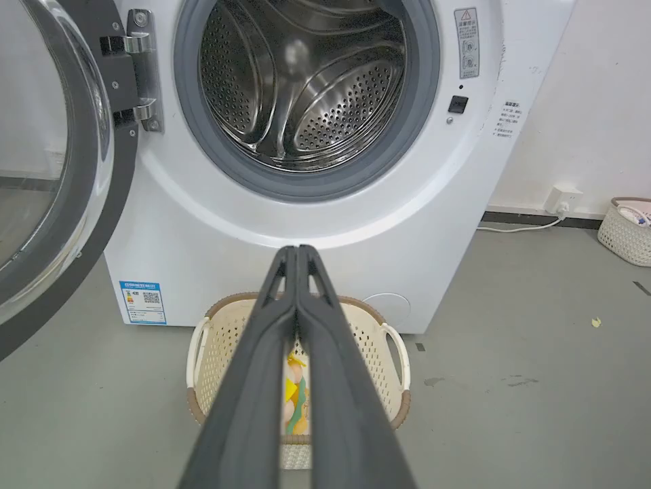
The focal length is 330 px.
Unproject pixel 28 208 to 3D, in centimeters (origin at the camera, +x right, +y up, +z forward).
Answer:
(-28.6, 3.5, 29.2)

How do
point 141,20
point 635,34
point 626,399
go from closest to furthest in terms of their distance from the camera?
1. point 141,20
2. point 626,399
3. point 635,34

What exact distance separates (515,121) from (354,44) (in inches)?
16.66

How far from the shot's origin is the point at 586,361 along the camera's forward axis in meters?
0.755

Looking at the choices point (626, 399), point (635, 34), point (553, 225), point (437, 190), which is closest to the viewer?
point (437, 190)

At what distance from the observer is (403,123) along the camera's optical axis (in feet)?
1.521

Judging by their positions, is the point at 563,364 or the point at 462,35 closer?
the point at 462,35

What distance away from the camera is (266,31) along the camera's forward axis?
68.0cm

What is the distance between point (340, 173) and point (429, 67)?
18.3cm

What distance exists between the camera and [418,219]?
0.531 m

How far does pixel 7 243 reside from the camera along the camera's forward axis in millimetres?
287

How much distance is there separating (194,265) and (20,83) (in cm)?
34.2

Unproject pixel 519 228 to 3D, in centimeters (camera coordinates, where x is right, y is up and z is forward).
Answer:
(69.1, 5.7, 121.4)

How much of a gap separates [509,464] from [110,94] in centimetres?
77.4

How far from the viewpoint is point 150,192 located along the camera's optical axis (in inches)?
18.00

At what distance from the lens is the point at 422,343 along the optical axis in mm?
730

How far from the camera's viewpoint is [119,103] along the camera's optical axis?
0.345 metres

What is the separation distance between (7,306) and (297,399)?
14.88 inches

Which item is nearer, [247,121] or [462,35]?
[462,35]

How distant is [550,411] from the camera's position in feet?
2.101

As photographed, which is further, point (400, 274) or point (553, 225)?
point (553, 225)

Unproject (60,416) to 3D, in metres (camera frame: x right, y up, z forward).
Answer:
(-0.421, -0.274, 0.489)

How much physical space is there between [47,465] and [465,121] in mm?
770
